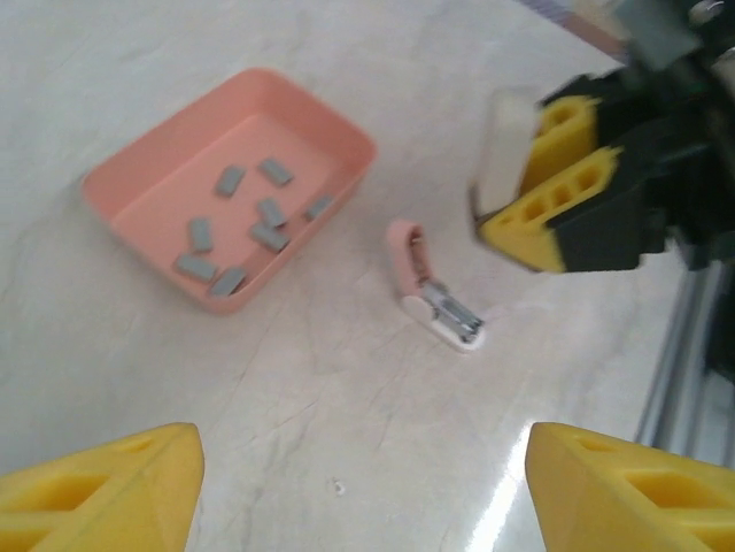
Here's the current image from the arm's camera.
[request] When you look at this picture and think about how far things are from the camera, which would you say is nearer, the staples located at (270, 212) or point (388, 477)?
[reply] point (388, 477)
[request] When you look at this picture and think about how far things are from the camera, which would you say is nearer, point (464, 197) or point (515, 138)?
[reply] point (515, 138)
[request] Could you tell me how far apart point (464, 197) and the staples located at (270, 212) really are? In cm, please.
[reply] 17.2
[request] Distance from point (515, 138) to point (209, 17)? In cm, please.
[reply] 39.6
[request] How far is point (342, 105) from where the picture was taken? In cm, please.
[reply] 42.3
